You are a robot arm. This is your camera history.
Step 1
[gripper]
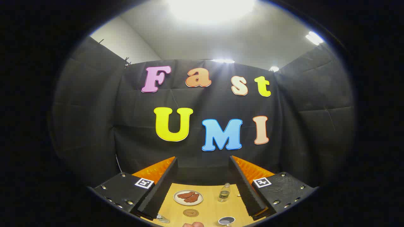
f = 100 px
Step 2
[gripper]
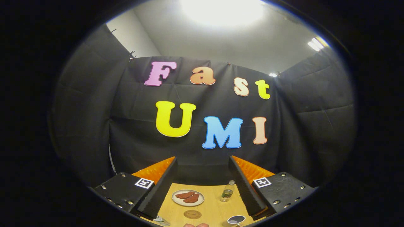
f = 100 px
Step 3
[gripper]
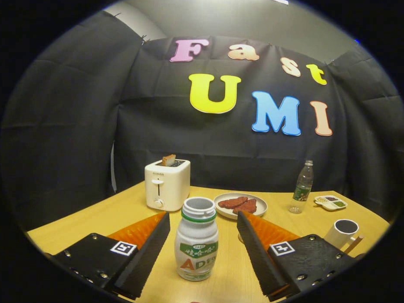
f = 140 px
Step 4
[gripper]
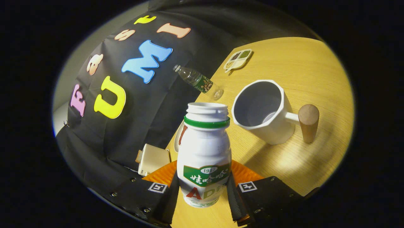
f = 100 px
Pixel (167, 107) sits 64.9 centimeters from the camera.
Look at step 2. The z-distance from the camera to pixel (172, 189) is 53.5 centimeters.
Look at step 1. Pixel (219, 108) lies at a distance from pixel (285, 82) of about 83.6 centimeters.
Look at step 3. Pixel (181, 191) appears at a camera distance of 44.6 centimeters.
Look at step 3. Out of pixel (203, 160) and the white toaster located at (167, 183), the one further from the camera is pixel (203, 160).
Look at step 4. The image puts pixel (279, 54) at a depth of 23.2 centimeters.
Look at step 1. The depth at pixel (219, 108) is 83.3 centimeters.
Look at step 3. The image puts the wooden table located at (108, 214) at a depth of 35.2 centimeters.
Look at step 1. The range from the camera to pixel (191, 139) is 76.4 centimeters.
